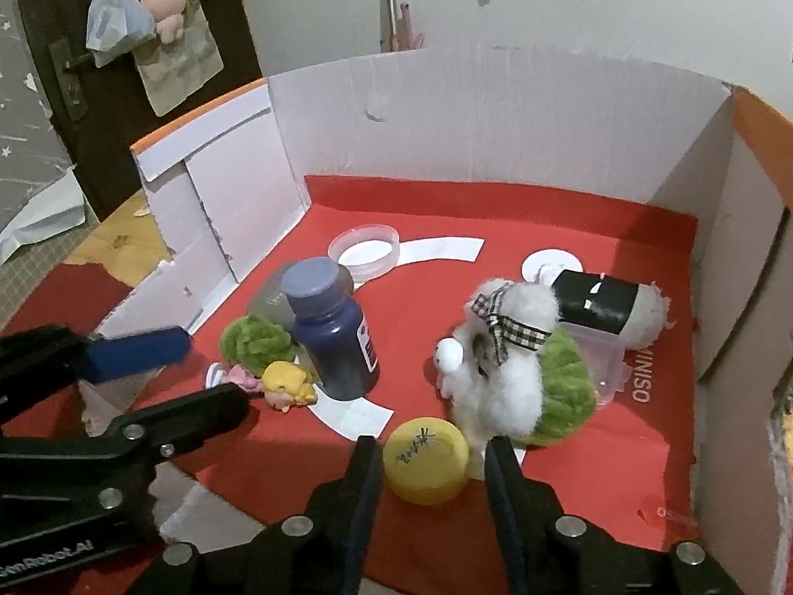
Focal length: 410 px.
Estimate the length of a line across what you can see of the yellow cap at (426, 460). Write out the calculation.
Physical size ≈ 3.2 cm
Opposite edges: (426, 416), (426, 506)
Size in the image = 506 − 416 = 90 px
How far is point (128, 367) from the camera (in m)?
0.145
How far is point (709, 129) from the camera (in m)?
0.138
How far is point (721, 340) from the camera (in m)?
0.136
